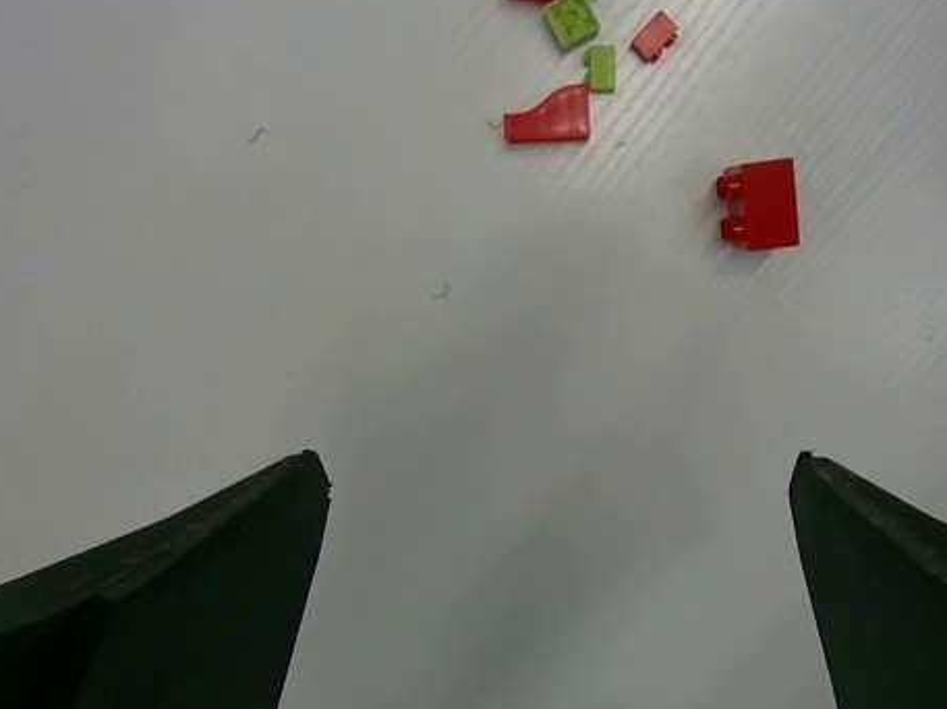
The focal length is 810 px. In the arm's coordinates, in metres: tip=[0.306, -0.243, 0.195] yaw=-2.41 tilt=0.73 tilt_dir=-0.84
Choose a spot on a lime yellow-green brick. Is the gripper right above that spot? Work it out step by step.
Lime yellow-green brick: pixel (568, 17)
Going straight down, the gripper lands at: (572, 354)
Offset right in the image: about 0.001 m
Offset up in the image: about 0.127 m
Image right, in the arm's axes = (cos(yaw), sin(yaw)) = (cos(-2.41), sin(-2.41)) = (-0.744, -0.668)
Image up, in the arm's axes = (-sin(yaw), cos(yaw)) = (0.668, -0.744)
Move = offset right * image right + offset up * image up = 0.001 * (-0.744, -0.668) + 0.127 * (0.668, -0.744) = (0.084, -0.095) m
Goal = tip + move = (0.306, -0.243) + (0.084, -0.095) = (0.390, -0.338) m
Length of the move = sqrt(0.084^2 + (-0.095)^2) = 0.127 m
Lined up (within 0.02 m)? 0.127 >= 0.02, so no
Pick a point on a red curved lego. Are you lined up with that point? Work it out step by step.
Red curved lego: pixel (558, 121)
Going straight down, the gripper lands at: (572, 354)
Offset right in the image: about -0.003 m
Offset up in the image: about 0.090 m
Image right, in the arm's axes = (cos(yaw), sin(yaw)) = (cos(-2.41), sin(-2.41)) = (-0.744, -0.668)
Image up, in the arm's axes = (-sin(yaw), cos(yaw)) = (0.668, -0.744)
Move = offset right * image right + offset up * image up = -0.003 * (-0.744, -0.668) + 0.090 * (0.668, -0.744) = (0.062, -0.065) m
Goal = tip + move = (0.306, -0.243) + (0.062, -0.065) = (0.368, -0.308) m
Length of the move = sqrt(0.062^2 + (-0.065)^2) = 0.090 m
Lined up (within 0.02 m)? 0.090 >= 0.02, so no
